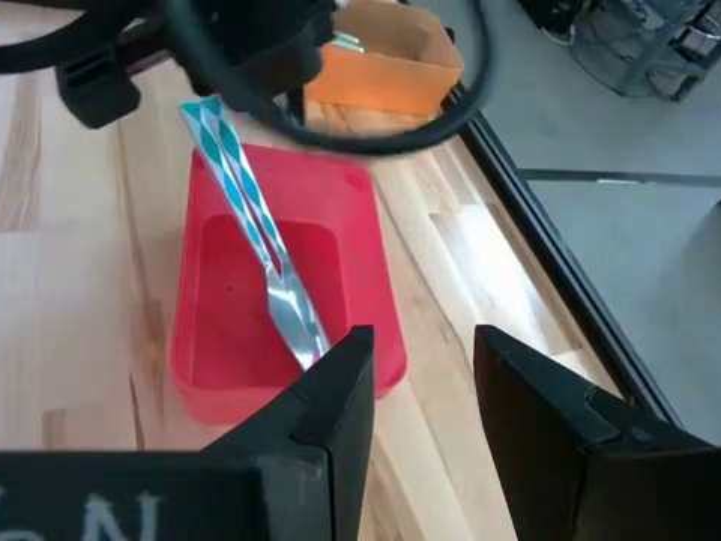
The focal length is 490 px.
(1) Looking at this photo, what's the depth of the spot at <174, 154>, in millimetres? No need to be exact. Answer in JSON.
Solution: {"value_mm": 416}
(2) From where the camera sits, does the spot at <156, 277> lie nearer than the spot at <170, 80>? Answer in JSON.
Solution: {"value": true}
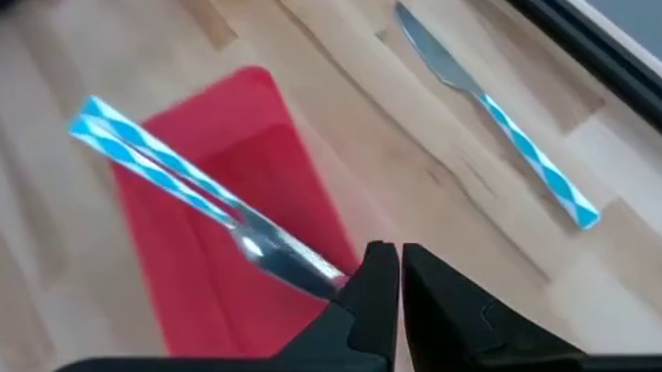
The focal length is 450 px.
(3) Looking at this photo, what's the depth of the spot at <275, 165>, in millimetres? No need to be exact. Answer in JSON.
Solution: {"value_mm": 357}
